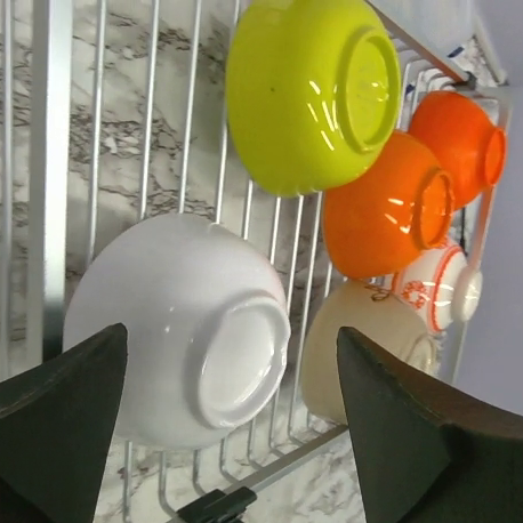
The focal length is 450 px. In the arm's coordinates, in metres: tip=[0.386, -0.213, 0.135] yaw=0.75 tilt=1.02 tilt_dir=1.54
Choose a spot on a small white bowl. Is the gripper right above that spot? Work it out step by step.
Small white bowl: pixel (198, 297)
Spot straight below the gripper: (182, 320)
Error right in the image ~ 0.008 m
Error up in the image ~ 0.007 m
Image right, in the arm's axes = (cos(yaw), sin(yaw)) = (cos(0.75), sin(0.75)) = (0.732, 0.682)
Image up, in the arm's axes = (-sin(yaw), cos(yaw)) = (-0.682, 0.732)
Move = error right * image right + error up * image up = 0.008 * (0.732, 0.682) + 0.007 * (-0.682, 0.732) = (0.001, 0.011) m
Goal = tip + move = (0.386, -0.213) + (0.001, 0.011) = (0.387, -0.202) m
Length of the move = sqrt(0.001**2 + 0.011**2) = 0.011 m
Lined up (within 0.02 m)? 0.011 < 0.02, so yes
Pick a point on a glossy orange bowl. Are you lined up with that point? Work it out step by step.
Glossy orange bowl: pixel (391, 214)
Spot straight below the gripper: (182, 320)
Error right in the image ~ 0.178 m
Error up in the image ~ 0.028 m
Image right, in the arm's axes = (cos(yaw), sin(yaw)) = (cos(0.75), sin(0.75)) = (0.732, 0.682)
Image up, in the arm's axes = (-sin(yaw), cos(yaw)) = (-0.682, 0.732)
Move = error right * image right + error up * image up = 0.178 * (0.732, 0.682) + 0.028 * (-0.682, 0.732) = (0.111, 0.142) m
Goal = tip + move = (0.386, -0.213) + (0.111, 0.142) = (0.497, -0.071) m
Length of the move = sqrt(0.111**2 + 0.142**2) = 0.180 m
Lined up (within 0.02 m)? 0.180 >= 0.02, so no
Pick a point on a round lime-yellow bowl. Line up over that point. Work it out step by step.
Round lime-yellow bowl: pixel (312, 79)
Spot straight below the gripper: (182, 320)
Error right in the image ~ 0.082 m
Error up in the image ~ 0.096 m
Image right, in the arm's axes = (cos(yaw), sin(yaw)) = (cos(0.75), sin(0.75)) = (0.732, 0.682)
Image up, in the arm's axes = (-sin(yaw), cos(yaw)) = (-0.682, 0.732)
Move = error right * image right + error up * image up = 0.082 * (0.732, 0.682) + 0.096 * (-0.682, 0.732) = (-0.005, 0.126) m
Goal = tip + move = (0.386, -0.213) + (-0.005, 0.126) = (0.381, -0.087) m
Length of the move = sqrt((-0.005)**2 + 0.126**2) = 0.126 m
Lined up before the move (within 0.02 m)? 0.126 >= 0.02, so no
